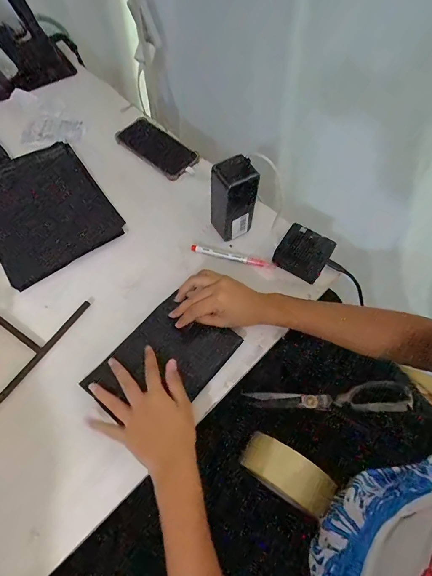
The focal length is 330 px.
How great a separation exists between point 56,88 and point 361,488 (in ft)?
3.063

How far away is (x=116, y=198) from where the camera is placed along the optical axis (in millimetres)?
585

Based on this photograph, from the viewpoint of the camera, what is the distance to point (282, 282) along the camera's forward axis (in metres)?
0.518

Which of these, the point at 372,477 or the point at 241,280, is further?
the point at 241,280

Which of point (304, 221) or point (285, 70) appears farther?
point (304, 221)

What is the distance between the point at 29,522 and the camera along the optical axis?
0.367 m

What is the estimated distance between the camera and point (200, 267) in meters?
0.521

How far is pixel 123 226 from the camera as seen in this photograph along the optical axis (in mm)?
560

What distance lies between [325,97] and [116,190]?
0.442m

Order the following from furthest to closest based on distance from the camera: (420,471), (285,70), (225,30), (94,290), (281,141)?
(281,141) > (225,30) > (285,70) > (94,290) > (420,471)

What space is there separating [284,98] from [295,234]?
388 mm

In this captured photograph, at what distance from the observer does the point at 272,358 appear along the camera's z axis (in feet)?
1.754

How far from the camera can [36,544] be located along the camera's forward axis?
0.357 metres

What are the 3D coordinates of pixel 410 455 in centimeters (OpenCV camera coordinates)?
(26.6, 22.9, 44.5)

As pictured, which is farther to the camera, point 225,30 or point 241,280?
point 225,30

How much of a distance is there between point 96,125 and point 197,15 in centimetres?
36.1

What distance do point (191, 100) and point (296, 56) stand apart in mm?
465

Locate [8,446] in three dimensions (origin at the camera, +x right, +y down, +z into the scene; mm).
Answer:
(-256, 195, 401)

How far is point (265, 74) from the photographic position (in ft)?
2.341

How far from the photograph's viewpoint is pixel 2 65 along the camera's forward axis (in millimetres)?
672

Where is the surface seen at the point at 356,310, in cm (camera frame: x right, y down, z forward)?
(18.1, 2.9, 42.1)

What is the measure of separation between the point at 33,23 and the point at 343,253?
2.767ft

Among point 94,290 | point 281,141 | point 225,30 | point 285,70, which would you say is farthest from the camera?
point 281,141
